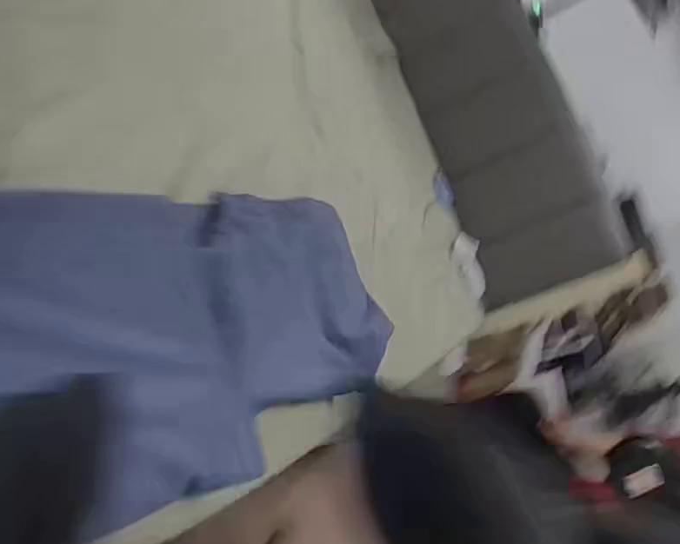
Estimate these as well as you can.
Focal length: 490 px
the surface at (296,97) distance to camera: 55.4 cm
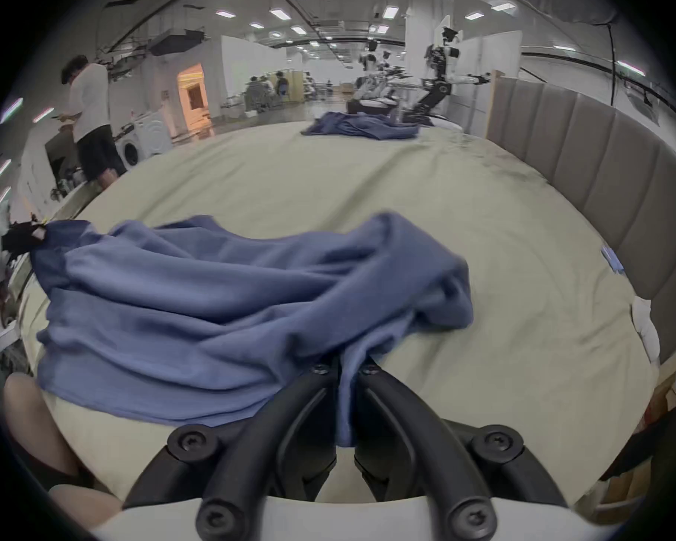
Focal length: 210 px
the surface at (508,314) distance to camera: 15.3 cm
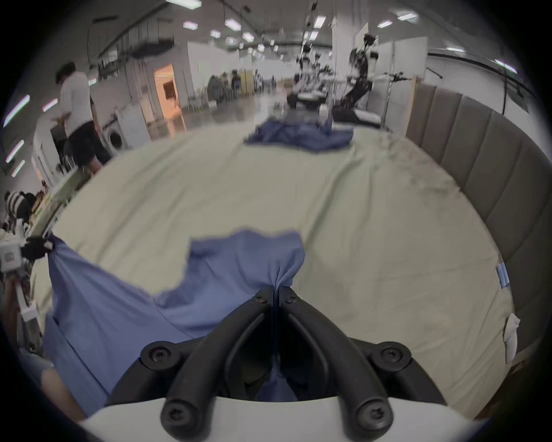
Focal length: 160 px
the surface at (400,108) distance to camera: 169.8 cm
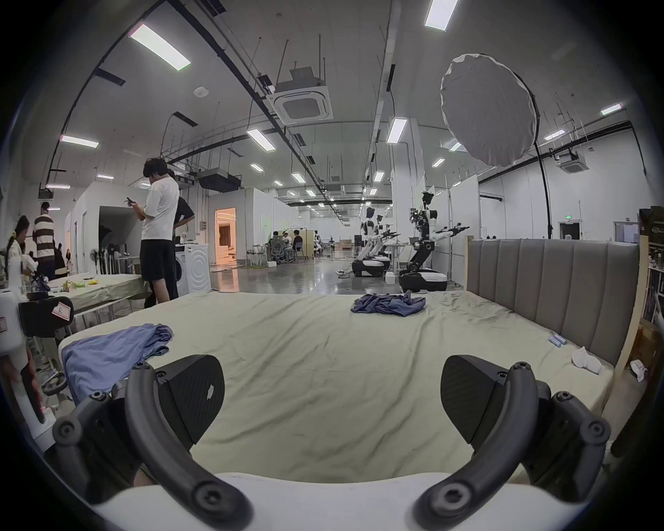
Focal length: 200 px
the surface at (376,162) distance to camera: 700.7 cm
